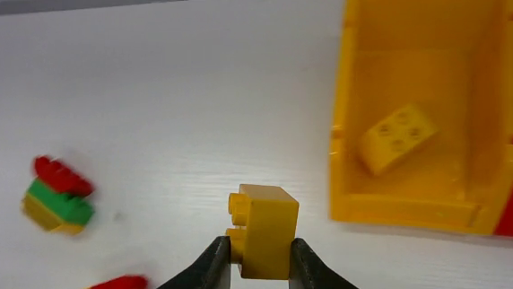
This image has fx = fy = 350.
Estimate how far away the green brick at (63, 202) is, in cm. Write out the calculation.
Physical size ≈ 7.1 cm
Endpoints: (31, 183), (89, 219)
Size in pixels = √((89 - 31)² + (219 - 183)²) = 68 px
Distance from the camera = focal length × physical size / size in pixels = 350 × 7.1 / 68 = 36.5 cm
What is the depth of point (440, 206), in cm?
25.5
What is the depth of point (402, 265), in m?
0.29
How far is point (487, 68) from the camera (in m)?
0.27
